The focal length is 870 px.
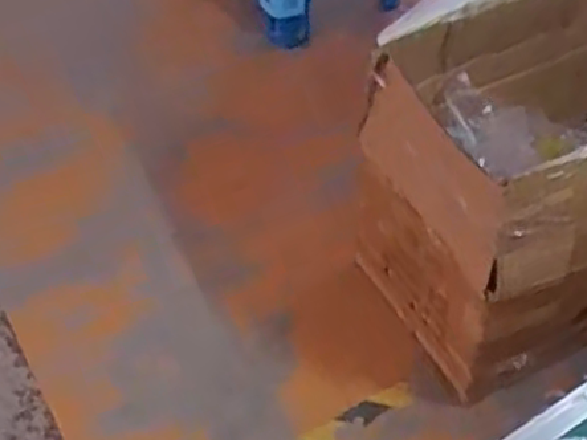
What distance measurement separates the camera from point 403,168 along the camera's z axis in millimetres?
1329

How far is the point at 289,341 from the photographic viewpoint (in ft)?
5.017

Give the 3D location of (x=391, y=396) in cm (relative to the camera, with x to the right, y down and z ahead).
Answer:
(16.3, 29.2, 142.2)

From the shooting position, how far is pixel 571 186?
1.142 metres

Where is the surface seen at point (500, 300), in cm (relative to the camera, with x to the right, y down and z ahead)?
(29.7, 11.5, 122.4)

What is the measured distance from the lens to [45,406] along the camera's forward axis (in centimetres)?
146.9

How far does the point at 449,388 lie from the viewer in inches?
54.79

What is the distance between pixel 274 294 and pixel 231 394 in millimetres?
191

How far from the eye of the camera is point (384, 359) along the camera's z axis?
145.8 centimetres

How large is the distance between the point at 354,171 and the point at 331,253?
15.5cm

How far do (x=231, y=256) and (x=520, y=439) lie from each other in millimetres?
1065

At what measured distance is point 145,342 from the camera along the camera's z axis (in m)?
1.567

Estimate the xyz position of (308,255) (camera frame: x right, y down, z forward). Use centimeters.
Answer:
(2.8, 6.2, 153.7)

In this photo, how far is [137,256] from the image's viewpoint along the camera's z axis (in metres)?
1.663

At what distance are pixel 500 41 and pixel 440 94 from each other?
0.135 m

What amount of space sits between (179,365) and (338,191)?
16.17 inches

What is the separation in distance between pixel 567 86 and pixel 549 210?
0.570 meters

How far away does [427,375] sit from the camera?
141.6cm
